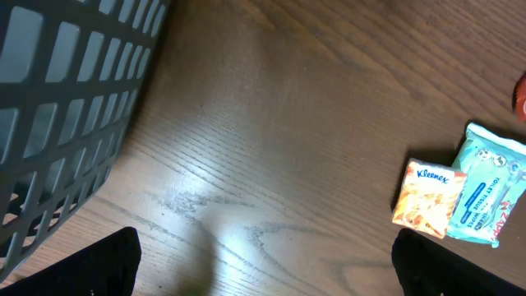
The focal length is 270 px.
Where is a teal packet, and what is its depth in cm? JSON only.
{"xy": [490, 159], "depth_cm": 28.2}
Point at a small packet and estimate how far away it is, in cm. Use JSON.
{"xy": [433, 182], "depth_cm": 28.1}
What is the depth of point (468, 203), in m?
0.291
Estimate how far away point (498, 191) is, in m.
0.285
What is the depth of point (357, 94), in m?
0.287
